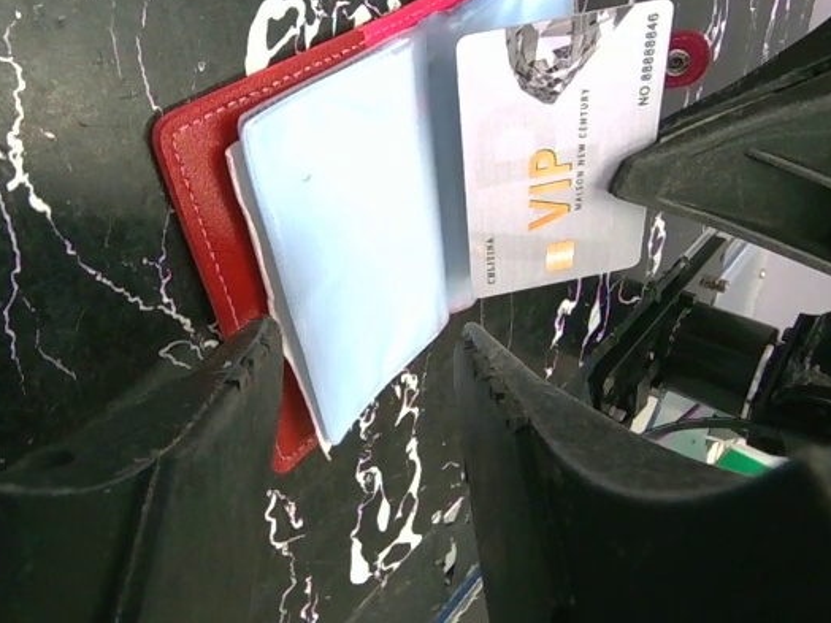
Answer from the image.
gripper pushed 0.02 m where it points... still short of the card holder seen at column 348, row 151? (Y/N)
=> Y
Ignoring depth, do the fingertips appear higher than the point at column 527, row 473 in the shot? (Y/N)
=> Y
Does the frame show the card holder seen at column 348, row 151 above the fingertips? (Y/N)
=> Y
